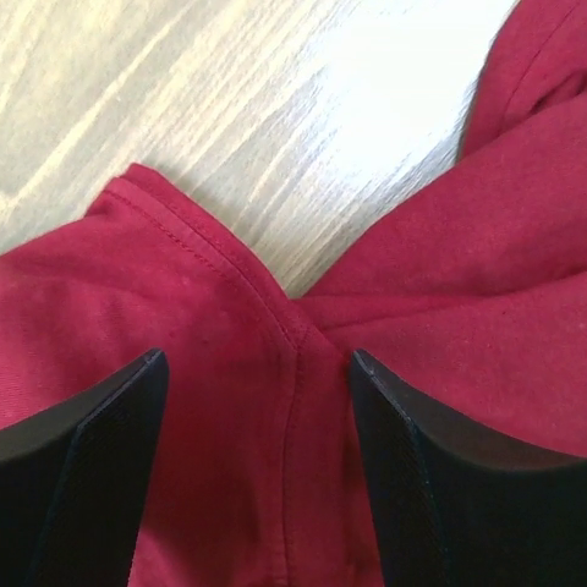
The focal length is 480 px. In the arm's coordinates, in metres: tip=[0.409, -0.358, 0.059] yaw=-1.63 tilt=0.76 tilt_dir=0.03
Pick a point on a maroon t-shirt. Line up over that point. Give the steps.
Maroon t-shirt: at (508, 290)
Going straight down, the gripper lands at: (261, 349)
Gap right in the picture ≈ 0.080 m
Gap up in the picture ≈ 0.020 m
Picture right, in the arm's axes = (cos(yaw), sin(yaw)) = (cos(-1.63), sin(-1.63)) = (-0.059, -0.998)
Picture up, in the arm's axes = (-sin(yaw), cos(yaw)) = (0.998, -0.059)
Move = gap right × picture right + gap up × picture up = 0.080 × (-0.059, -0.998) + 0.020 × (0.998, -0.059) = (0.015, -0.081) m
Target = tip + move = (0.409, -0.358) + (0.015, -0.081) = (0.424, -0.439) m
Distance to move = √(0.015² + (-0.081)²) = 0.082 m
Already lined up (within 0.02 m)? 0.082 ≥ 0.02, so no
